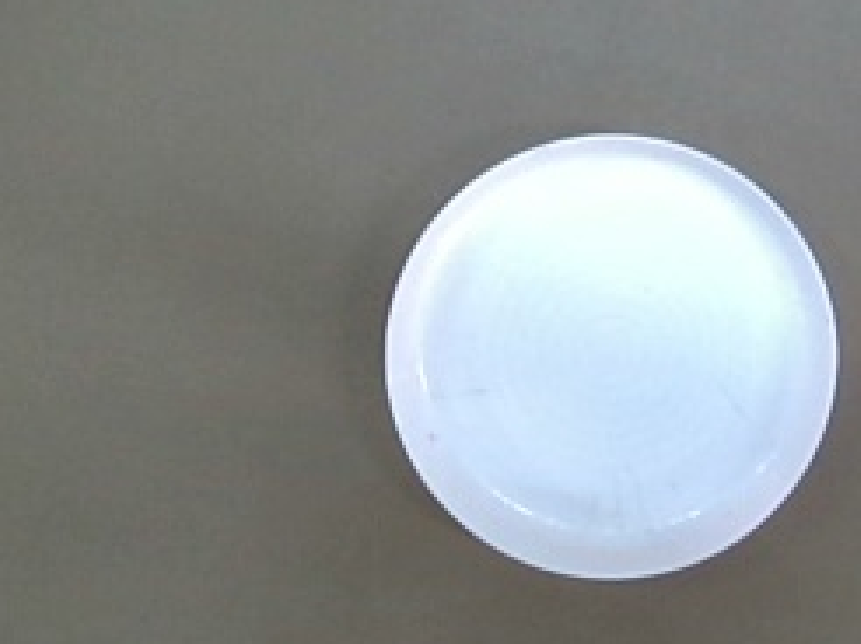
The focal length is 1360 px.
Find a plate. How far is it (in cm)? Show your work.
Pixel: (610, 362)
Endpoints: (455, 199), (769, 513)
Span in the image = sqrt((769 - 455)^2 + (513 - 199)^2) = 444 px
Physical span: about 18.4 cm
Distance = focal length * physical span / span in the image = 1360 * 18.4 / 444 = 56.4 cm
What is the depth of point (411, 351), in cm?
56.0
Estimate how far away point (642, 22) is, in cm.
55.8
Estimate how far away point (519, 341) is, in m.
0.566
